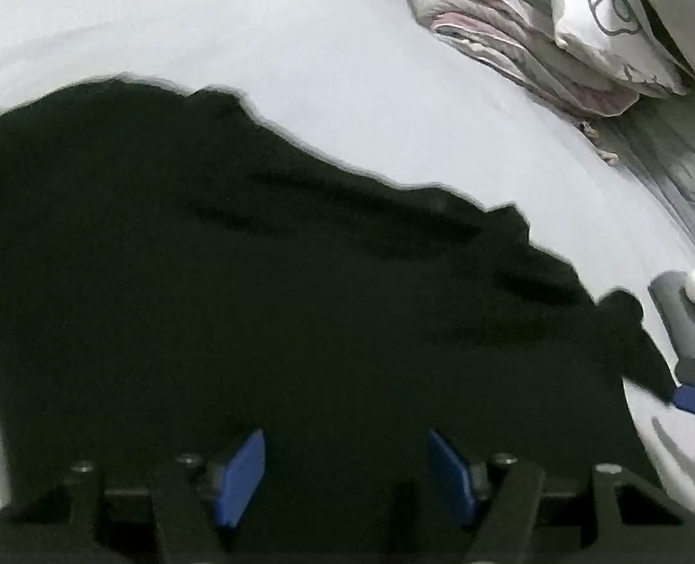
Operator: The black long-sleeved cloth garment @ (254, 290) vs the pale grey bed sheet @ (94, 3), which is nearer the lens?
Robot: black long-sleeved cloth garment
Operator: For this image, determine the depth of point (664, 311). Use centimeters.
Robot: 43.3
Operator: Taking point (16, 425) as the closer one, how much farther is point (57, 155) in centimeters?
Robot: 6.2
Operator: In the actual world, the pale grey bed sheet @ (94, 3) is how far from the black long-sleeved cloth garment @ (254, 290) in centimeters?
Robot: 31.9
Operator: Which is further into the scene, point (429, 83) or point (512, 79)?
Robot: point (512, 79)
